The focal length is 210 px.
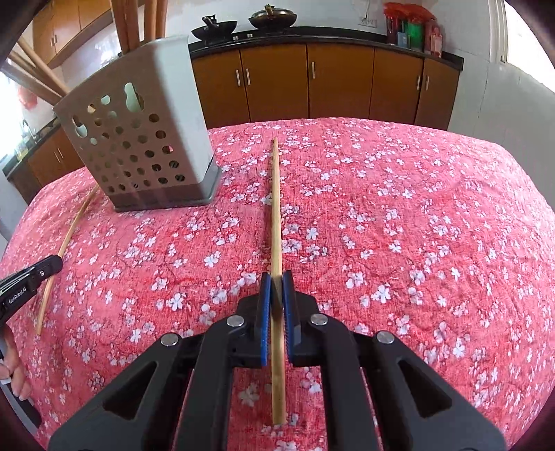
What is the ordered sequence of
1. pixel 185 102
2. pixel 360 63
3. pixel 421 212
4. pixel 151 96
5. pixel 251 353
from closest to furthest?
pixel 251 353 < pixel 151 96 < pixel 185 102 < pixel 421 212 < pixel 360 63

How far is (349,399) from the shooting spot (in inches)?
1.50

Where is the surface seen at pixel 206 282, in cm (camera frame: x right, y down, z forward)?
(-4.6, 3.7, 13.2)

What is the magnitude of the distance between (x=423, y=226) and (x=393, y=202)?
3.4 centimetres

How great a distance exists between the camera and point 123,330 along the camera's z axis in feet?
0.350

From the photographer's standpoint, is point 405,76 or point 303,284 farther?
point 405,76

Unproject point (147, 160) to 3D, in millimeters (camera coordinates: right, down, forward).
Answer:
(-105, -53, 145)

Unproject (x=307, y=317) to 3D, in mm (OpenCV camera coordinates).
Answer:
(12, 35, 76)

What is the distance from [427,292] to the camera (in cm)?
10.9

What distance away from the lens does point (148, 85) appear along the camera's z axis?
9.5 centimetres

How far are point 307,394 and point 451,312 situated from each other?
103 mm

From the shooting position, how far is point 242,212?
16.9 centimetres

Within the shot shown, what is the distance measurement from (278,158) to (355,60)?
123.6cm

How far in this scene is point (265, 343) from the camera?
64 mm

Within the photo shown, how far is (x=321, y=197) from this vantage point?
0.571ft

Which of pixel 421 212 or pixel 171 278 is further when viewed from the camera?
pixel 421 212

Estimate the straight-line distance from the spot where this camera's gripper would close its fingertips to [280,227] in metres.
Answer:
0.045

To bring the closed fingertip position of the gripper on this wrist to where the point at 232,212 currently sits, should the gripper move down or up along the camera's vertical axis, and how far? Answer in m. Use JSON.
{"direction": "up", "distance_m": 0.047}

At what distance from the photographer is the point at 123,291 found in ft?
0.413

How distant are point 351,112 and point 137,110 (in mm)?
1399

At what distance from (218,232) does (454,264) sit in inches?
7.22

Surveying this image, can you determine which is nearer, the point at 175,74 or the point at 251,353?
the point at 251,353

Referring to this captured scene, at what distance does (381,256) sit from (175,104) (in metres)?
0.172

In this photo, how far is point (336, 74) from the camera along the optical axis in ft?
3.297

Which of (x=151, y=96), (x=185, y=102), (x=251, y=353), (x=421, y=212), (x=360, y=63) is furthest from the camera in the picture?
(x=360, y=63)

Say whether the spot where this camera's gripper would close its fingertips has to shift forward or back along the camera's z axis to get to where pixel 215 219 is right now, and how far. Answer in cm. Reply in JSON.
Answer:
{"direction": "forward", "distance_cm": 3.8}

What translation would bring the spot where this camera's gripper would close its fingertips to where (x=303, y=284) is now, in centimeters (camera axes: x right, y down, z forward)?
(1.5, -0.1, -0.2)
